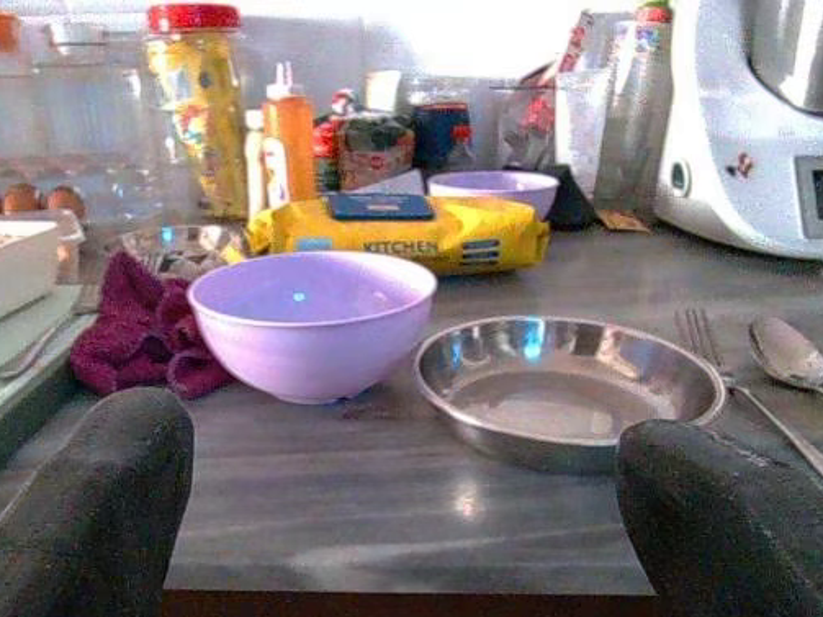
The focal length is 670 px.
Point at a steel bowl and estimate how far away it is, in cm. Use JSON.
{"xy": [562, 385], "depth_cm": 37.2}
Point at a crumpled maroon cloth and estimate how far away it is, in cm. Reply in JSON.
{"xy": [138, 318], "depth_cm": 42.2}
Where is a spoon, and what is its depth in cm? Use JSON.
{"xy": [800, 352], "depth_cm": 39.3}
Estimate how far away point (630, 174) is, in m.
0.810
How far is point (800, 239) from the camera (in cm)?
58.1
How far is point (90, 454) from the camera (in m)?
0.077
